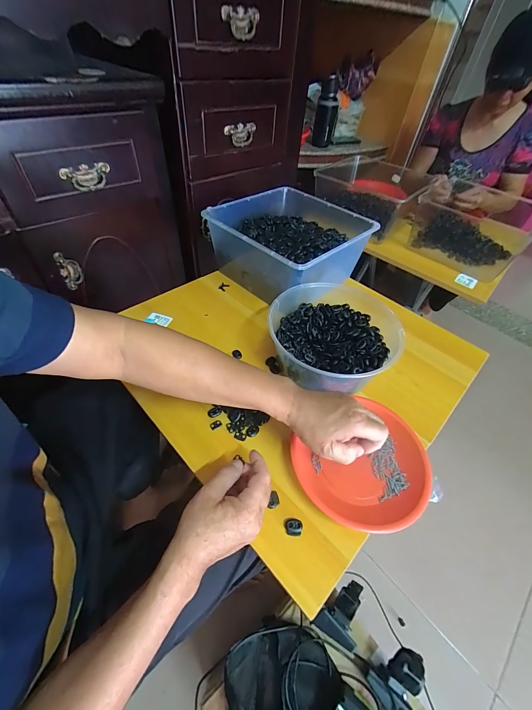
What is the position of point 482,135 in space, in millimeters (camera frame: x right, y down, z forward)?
(854, -868, 1147)

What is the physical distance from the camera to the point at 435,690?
25.83 inches

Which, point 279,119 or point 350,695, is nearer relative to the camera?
point 350,695

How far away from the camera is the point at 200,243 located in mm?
867

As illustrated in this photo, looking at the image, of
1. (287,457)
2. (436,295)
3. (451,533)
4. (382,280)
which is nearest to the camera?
(287,457)

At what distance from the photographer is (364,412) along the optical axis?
14.34 inches

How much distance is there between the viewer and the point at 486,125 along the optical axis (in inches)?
44.66

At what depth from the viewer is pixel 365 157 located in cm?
153.0

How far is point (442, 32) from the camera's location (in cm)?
132.0

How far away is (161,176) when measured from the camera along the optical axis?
663mm

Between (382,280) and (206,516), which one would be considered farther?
(382,280)

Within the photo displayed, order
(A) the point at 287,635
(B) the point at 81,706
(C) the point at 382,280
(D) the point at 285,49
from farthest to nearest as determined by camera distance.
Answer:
(C) the point at 382,280 > (D) the point at 285,49 > (A) the point at 287,635 > (B) the point at 81,706

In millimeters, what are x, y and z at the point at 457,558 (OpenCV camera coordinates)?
(521, 553, 789)

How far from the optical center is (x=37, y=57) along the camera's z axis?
26.78 inches

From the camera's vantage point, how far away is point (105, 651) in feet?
0.849

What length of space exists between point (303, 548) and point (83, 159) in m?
0.724

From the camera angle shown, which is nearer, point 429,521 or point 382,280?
point 429,521

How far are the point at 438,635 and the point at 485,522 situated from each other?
0.315 m

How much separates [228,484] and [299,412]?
11.9cm

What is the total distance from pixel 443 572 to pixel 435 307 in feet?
3.865

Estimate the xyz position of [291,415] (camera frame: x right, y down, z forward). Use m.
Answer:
(0.031, 0.075, 0.359)

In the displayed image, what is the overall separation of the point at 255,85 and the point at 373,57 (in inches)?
51.56

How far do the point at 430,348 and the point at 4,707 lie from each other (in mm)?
741
